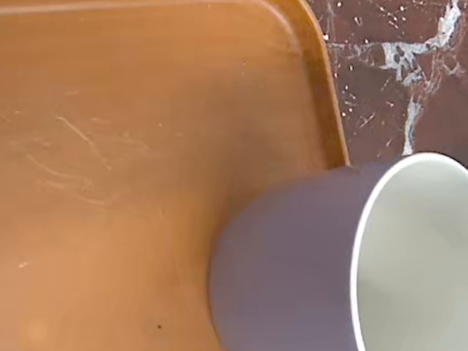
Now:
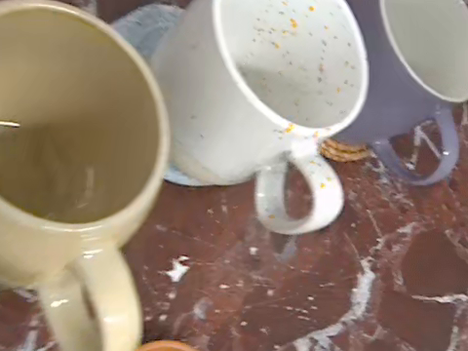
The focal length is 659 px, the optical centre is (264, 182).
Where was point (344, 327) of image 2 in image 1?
[428, 50]
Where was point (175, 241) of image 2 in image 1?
out of view
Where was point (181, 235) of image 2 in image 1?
out of view
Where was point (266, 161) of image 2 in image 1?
out of view
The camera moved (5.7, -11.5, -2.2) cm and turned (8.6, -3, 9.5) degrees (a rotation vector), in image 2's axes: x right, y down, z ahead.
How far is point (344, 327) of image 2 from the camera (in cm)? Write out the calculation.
In image 1: (428, 50)
Lens distortion: small, but non-square pixels can throw off triangulation
Depth by eye ≈ 40.7 cm
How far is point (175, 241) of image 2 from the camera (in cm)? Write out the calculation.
In image 1: out of view, so can't triangulate
Depth by eye ≈ 35.9 cm
